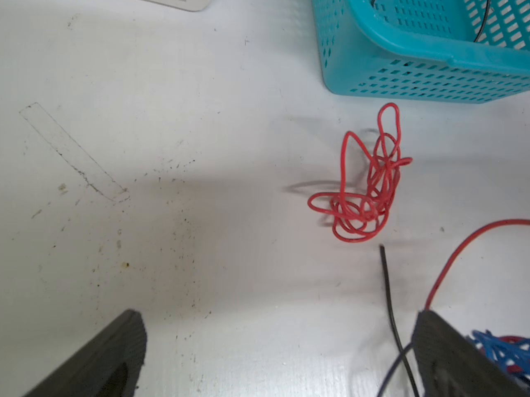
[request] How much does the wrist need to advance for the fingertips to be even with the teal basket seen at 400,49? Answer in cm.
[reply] 9.7 cm
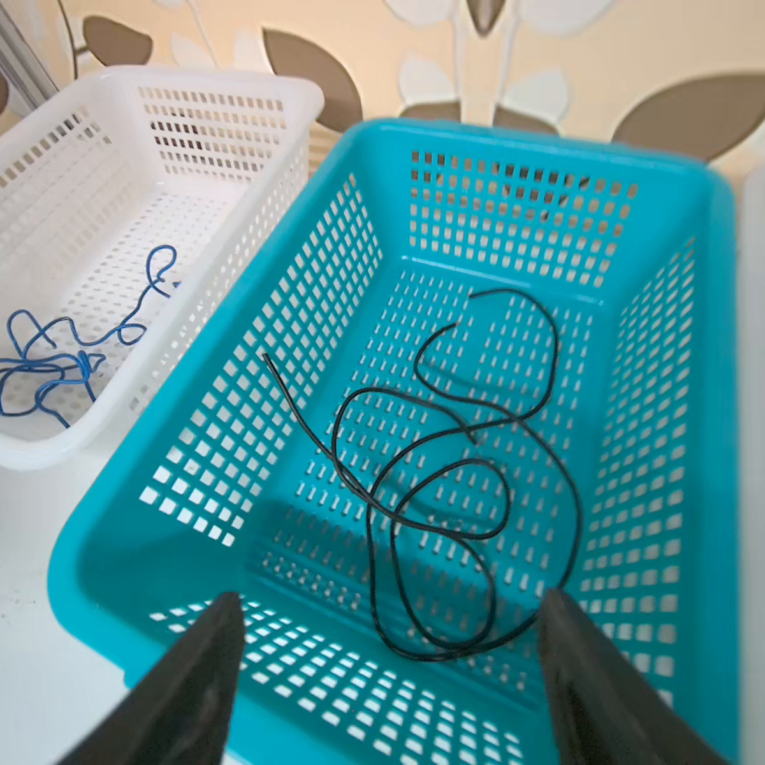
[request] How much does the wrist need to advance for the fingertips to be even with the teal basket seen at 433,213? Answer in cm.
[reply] 31.6 cm
